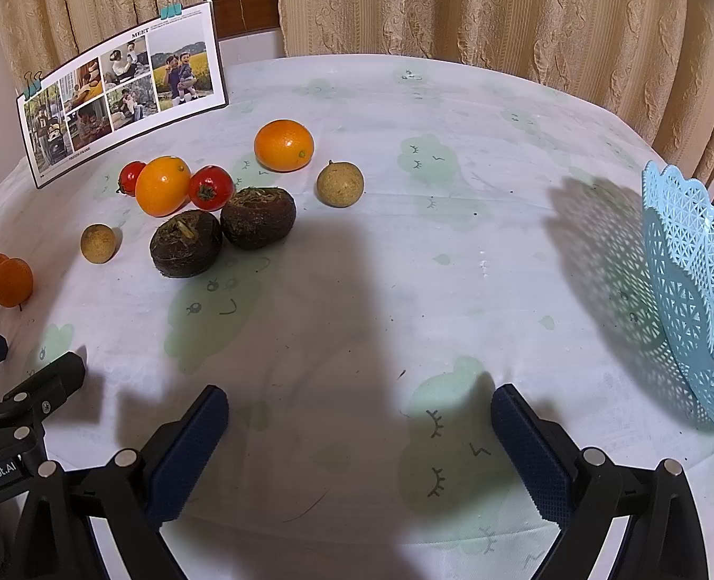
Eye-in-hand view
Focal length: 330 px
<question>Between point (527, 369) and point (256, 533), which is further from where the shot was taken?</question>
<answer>Between point (527, 369) and point (256, 533), the one that lies farther from the camera is point (527, 369).</answer>
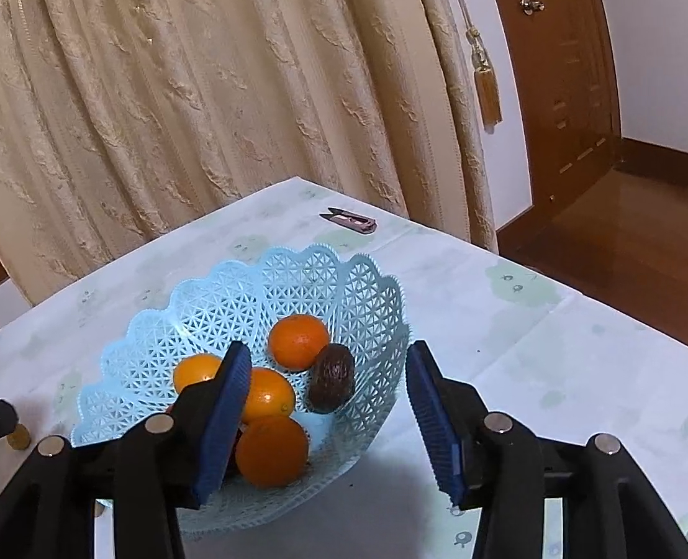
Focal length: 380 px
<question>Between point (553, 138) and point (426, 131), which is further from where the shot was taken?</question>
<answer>Between point (553, 138) and point (426, 131), the one that lies farther from the camera is point (553, 138).</answer>
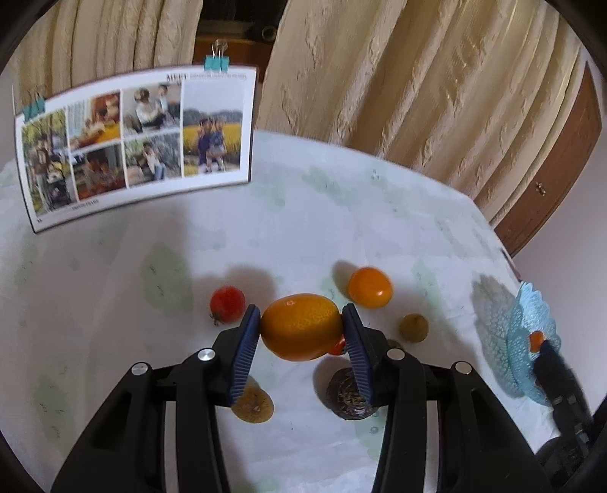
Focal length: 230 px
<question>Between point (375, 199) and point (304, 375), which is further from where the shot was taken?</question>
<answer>Between point (375, 199) and point (304, 375), the one that lies farther from the camera is point (375, 199).</answer>
